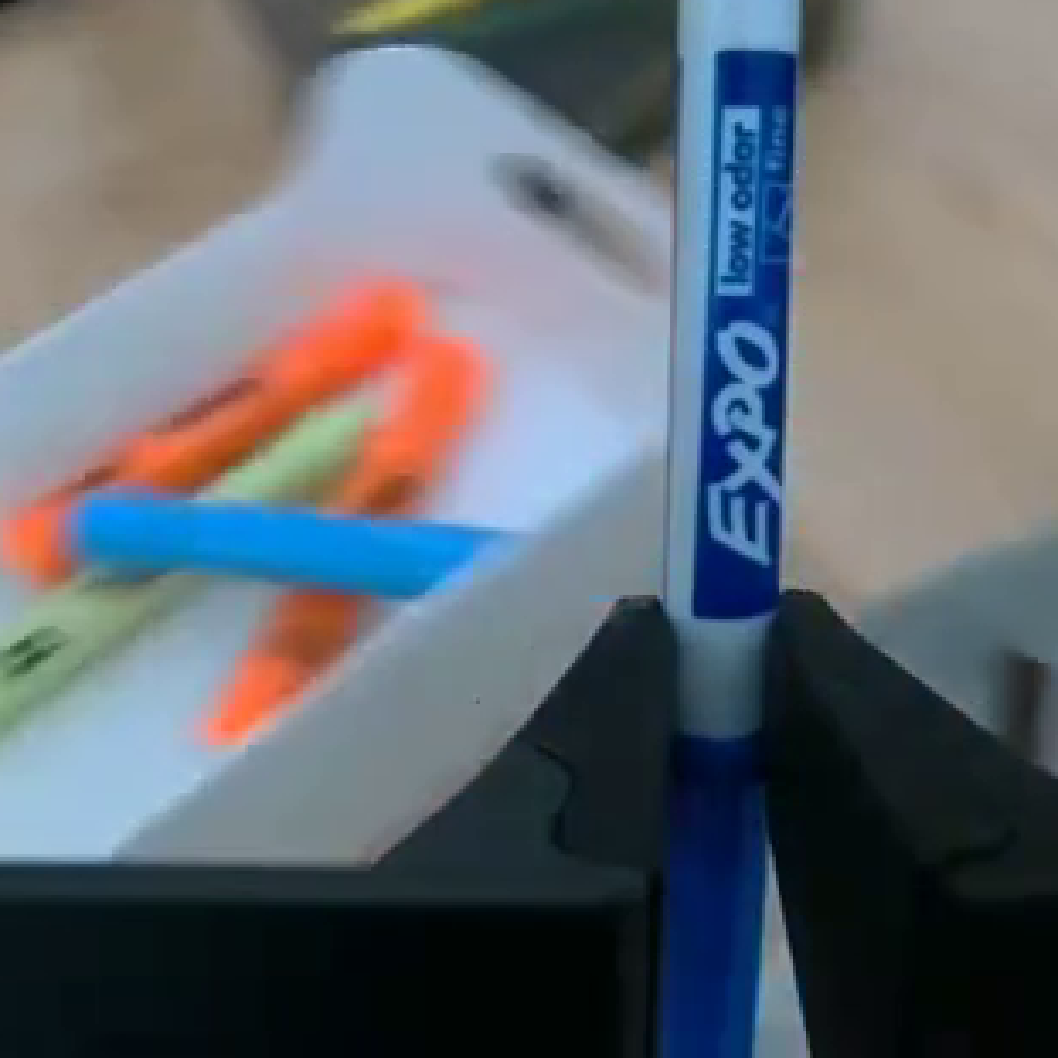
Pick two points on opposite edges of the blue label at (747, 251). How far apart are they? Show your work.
Real span ≈ 4.6 cm
Opposite edges: (735, 618), (754, 53)
Span in pixels = √((754 - 735)² + (618 - 53)²) = 565 px
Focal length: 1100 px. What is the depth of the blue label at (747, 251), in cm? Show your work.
Distance = focal length × real span / span in pixels = 1100 × 4.6 / 565 = 9.0 cm
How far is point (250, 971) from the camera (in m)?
0.04
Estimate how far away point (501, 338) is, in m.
0.30
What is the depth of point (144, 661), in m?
0.26
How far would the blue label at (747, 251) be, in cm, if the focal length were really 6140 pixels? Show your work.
Distance = focal length × real span / span in pixels = 6140 × 4.6 / 565 = 50.0 cm
